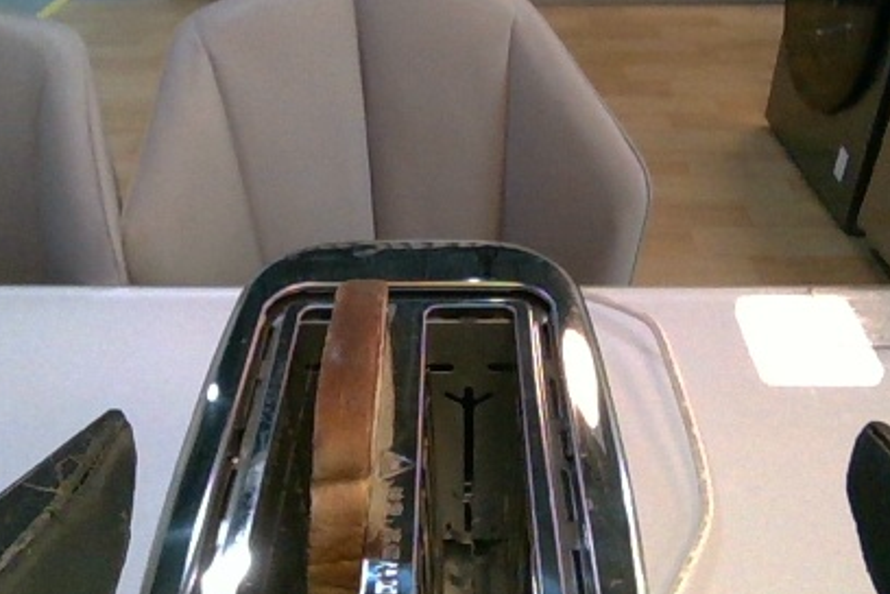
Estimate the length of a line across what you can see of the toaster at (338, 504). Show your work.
Actual span ≈ 15.2 cm
Edge pixels: (166, 504), (631, 504)
Apparent span = 631 - 166 = 465 px
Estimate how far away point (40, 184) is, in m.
0.78
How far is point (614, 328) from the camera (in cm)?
65.1
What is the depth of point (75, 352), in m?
0.65
